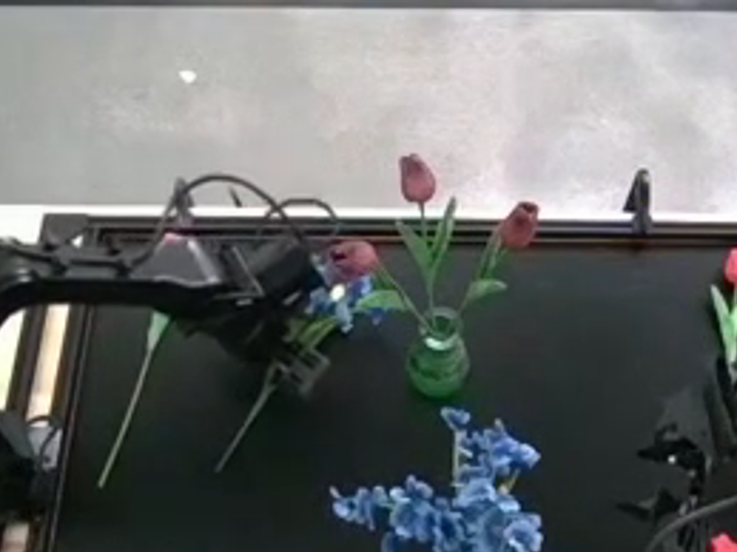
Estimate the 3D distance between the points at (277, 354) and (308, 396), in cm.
6.1
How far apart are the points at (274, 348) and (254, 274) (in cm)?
12.9
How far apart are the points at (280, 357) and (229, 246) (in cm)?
14.9
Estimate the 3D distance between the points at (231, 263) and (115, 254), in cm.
13.3
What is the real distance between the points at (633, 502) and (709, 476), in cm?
9.9
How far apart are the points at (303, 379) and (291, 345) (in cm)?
5.2
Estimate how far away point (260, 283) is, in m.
0.913
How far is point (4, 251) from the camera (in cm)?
72.2
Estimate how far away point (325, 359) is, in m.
0.994
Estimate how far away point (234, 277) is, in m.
0.898
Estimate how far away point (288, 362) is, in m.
0.998
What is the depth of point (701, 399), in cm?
68.7
